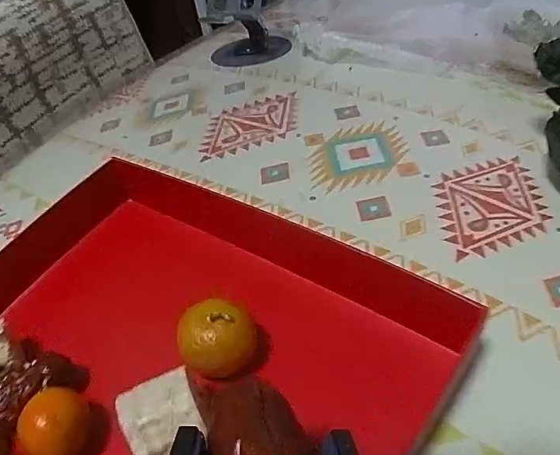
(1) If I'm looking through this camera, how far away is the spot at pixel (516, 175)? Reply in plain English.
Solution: The range from the camera to the spot at pixel (516, 175) is 280 mm.
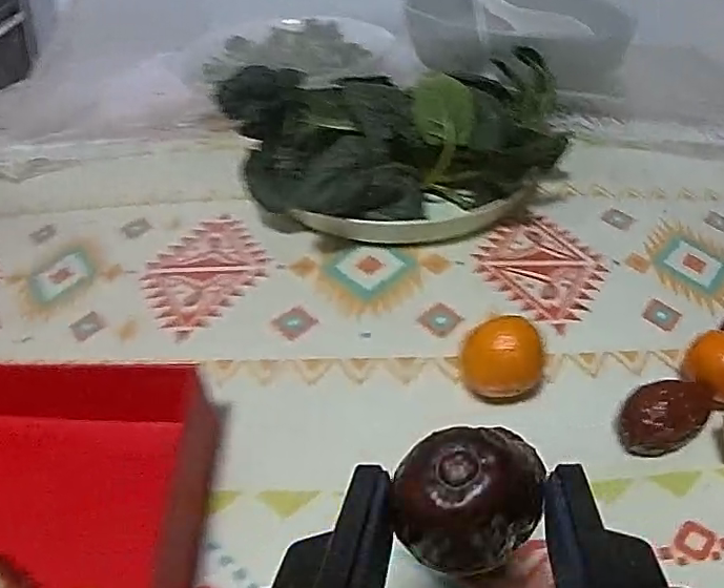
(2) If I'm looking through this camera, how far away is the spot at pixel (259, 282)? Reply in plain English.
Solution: The range from the camera to the spot at pixel (259, 282) is 341 mm.
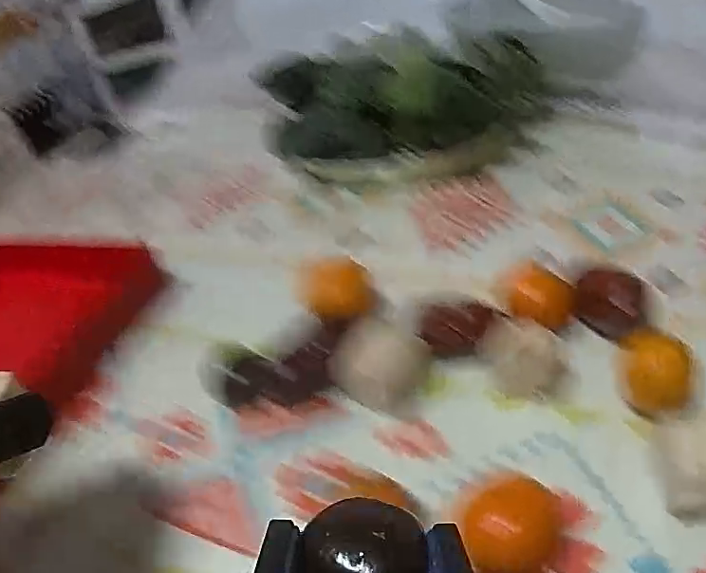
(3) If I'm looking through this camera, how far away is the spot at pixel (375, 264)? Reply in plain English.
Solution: The range from the camera to the spot at pixel (375, 264) is 334 mm.
